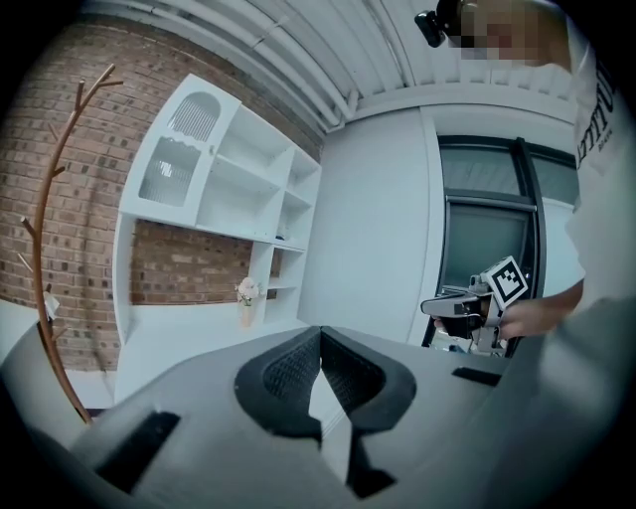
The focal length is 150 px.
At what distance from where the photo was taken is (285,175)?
2.714ft

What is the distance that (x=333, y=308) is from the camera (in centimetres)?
124.7

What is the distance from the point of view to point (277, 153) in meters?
0.909

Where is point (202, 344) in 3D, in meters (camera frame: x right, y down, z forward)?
(-0.517, 0.406, 0.509)

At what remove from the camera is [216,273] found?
85.1 cm

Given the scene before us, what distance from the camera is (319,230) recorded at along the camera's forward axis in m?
1.429

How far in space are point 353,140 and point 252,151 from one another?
1.043 meters

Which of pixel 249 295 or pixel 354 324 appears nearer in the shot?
pixel 249 295

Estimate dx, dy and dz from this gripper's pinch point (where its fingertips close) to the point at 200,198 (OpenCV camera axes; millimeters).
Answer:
(-471, -271, 371)

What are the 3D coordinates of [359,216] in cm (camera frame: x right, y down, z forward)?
(34.2, -31.3, 120.9)

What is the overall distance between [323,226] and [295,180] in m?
0.484

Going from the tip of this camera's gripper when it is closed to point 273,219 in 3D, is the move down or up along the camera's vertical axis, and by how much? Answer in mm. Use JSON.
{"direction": "up", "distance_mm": 249}

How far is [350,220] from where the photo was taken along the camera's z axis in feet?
4.108

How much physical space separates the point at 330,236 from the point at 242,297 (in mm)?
892

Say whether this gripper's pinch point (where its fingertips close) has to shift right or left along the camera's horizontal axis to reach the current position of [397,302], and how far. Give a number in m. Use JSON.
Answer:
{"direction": "right", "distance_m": 0.550}

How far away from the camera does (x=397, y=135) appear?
1.056 meters

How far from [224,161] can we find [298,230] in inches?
25.75

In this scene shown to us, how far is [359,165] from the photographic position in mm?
1252

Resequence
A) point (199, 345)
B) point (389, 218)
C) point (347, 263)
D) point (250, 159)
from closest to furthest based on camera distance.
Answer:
point (199, 345) < point (250, 159) < point (389, 218) < point (347, 263)

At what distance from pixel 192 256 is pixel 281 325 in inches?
27.13

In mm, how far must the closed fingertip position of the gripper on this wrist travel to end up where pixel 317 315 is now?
1327

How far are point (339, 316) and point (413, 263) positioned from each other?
72.1 cm

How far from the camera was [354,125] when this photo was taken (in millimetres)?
1326

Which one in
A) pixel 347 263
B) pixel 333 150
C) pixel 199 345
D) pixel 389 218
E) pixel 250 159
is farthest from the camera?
pixel 333 150

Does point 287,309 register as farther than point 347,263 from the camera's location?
No

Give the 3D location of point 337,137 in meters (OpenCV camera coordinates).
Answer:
(0.215, -1.305, 1.435)

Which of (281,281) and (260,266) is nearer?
(260,266)
